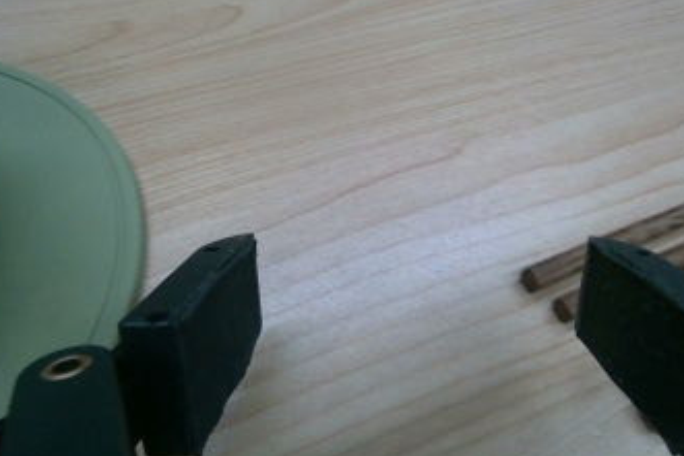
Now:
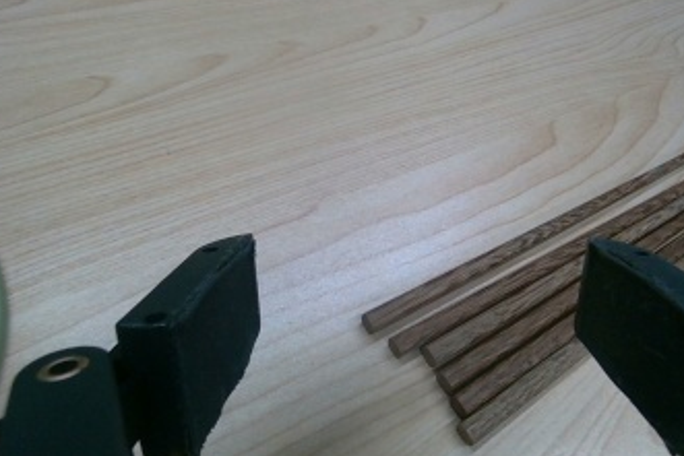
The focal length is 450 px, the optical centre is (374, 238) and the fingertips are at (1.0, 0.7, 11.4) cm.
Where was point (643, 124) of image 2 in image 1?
out of view
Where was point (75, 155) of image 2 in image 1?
[209, 82]
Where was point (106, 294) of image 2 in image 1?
[242, 223]
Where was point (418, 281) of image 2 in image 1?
[582, 239]
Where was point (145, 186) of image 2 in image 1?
[279, 116]
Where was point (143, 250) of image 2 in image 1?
[279, 181]
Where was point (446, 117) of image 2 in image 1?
[601, 63]
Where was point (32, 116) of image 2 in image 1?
[167, 41]
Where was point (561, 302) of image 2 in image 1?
out of view
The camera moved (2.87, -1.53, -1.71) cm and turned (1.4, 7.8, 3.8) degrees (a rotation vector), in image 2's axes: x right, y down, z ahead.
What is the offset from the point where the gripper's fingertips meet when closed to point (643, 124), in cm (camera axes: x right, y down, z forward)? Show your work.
In image 1: out of view, so can't triangulate
Depth by eye ≈ 24.2 cm
Right of the camera ≈ 14.6 cm
Down from the camera ≈ -6.2 cm
Offset = (right, down, depth) - fingertips = (14.6, -6.2, 24.2) - (1.0, 0.7, 11.4) = (13.6, -6.9, 12.8) cm
Between the fingers? no
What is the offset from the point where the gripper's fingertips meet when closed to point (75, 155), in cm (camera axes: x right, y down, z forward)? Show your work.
In image 1: (209, 82)
Lens distortion: small
Without the rotation = (209, 82) rotated by (-1.4, -7.8, -3.8) degrees = (127, 99)
Parallax in y = 99 - 155 = -56 px
Pixels from centre = 99 - 238 = -139 px
Depth = (focal length * move down - pixels from centre * move ahead) / parallax = (450 * (-1.53) - (-139) * (-1.71)) / (-56) = (-688.5 - 237.69) / (-56) = -926.19 / (-56) = 16.5 cm
Right of the camera = (x - centre x) * depth / focal length = (75 - 374) * 16.5 / 450 = -11.0 cm
Down from the camera = (y - centre y) * depth / focal length = (155 - 238) * 16.5 / 450 = -3.0 cm
Offset = (right, down, depth) - fingertips = (-11.0, -3.0, 16.5) - (1.0, 0.7, 11.4) = (-12.0, -3.7, 5.1) cm
Between the fingers? no
